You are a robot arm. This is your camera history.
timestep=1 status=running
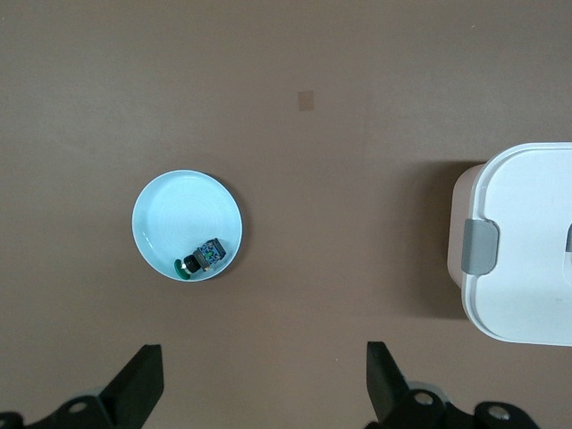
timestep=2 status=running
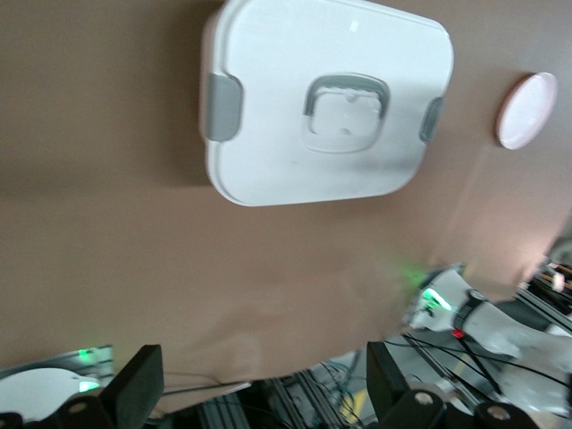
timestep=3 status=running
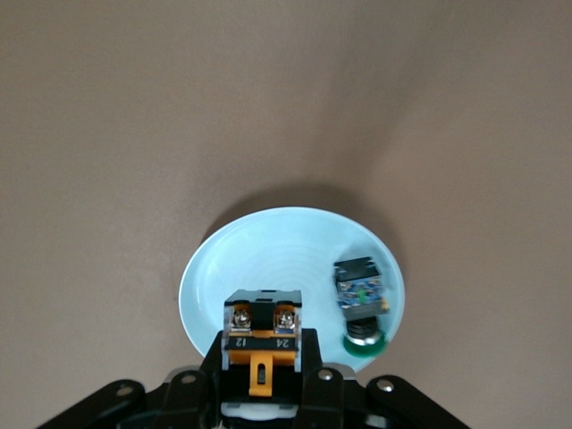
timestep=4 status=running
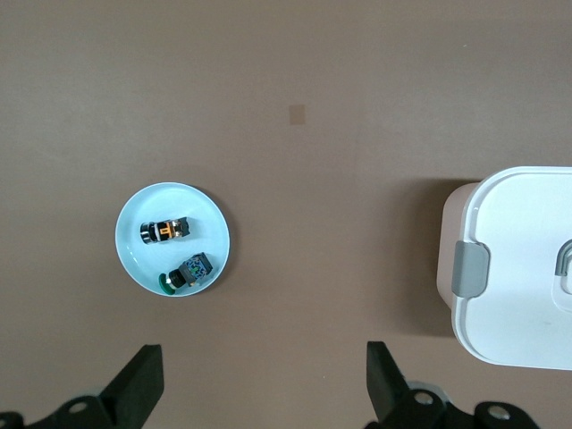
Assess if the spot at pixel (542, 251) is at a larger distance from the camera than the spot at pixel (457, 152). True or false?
false
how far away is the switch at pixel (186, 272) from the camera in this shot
54.3 cm
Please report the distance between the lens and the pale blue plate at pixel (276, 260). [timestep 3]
29.0 cm
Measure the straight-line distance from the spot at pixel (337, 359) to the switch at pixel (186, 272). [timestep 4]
29.0 cm
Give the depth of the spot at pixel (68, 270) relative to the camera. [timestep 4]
59.0 cm
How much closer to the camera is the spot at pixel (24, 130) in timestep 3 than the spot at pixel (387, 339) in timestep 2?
87.3 cm
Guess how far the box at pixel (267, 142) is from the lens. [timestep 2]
39.5 cm
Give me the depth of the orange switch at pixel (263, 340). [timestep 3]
12.0 cm
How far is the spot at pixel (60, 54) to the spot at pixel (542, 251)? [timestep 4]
73.0 cm
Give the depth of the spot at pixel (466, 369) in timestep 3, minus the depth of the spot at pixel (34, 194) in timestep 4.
-22.8 cm
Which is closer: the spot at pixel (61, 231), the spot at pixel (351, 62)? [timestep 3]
the spot at pixel (351, 62)
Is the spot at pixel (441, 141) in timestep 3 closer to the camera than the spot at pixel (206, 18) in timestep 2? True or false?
true
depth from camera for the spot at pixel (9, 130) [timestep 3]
24.5 cm
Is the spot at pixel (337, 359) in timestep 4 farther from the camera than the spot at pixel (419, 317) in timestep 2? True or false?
false
